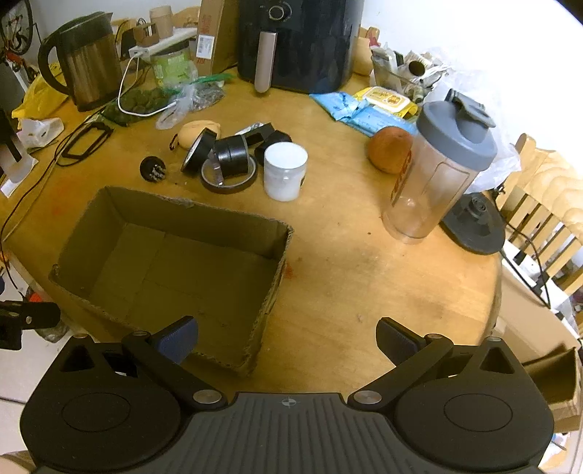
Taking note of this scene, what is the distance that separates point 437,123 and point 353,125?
0.944ft

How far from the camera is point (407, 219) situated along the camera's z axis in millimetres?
310

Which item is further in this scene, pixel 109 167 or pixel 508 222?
pixel 508 222

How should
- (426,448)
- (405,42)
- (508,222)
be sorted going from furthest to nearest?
(405,42) > (508,222) > (426,448)

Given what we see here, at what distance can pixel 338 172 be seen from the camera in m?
0.401

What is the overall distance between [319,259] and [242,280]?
93 millimetres

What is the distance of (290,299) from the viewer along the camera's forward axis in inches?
11.51

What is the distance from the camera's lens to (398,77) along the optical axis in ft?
1.441

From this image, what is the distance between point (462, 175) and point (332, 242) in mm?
174

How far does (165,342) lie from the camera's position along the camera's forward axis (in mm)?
94

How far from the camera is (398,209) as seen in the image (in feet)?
1.020

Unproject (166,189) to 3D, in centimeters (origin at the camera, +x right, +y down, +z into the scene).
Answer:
(-17.7, -9.3, 36.2)

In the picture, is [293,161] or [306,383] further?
[293,161]

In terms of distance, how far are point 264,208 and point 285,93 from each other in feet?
1.117

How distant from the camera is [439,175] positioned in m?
0.237

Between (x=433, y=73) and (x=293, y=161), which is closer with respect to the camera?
(x=293, y=161)

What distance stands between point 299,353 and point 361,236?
167 millimetres

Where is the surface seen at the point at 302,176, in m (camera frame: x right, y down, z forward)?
(0.017, -0.096, 0.333)

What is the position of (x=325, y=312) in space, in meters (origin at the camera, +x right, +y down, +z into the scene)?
(0.039, 0.064, 0.287)

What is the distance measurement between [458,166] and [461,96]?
7.5cm

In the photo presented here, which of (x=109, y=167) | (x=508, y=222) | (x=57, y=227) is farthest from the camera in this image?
(x=508, y=222)

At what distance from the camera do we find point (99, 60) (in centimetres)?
42.2

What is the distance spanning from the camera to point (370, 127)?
1.431 feet
